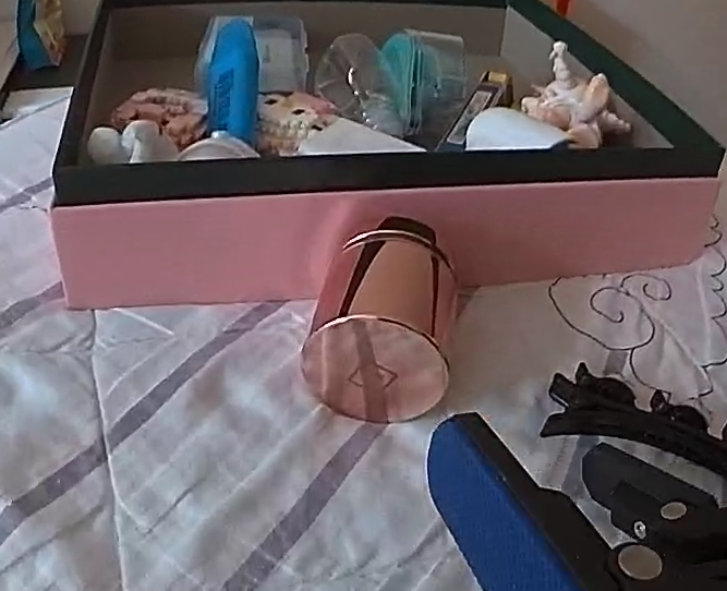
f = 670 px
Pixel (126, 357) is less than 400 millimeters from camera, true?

yes

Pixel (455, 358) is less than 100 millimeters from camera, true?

no

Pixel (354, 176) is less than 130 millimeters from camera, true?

no

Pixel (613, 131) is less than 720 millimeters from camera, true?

yes

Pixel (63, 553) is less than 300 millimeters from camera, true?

yes

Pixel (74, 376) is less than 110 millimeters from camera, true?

no

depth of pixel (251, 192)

Depth: 218 millimeters.

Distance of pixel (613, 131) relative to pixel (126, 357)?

Straight line: 265 millimeters.

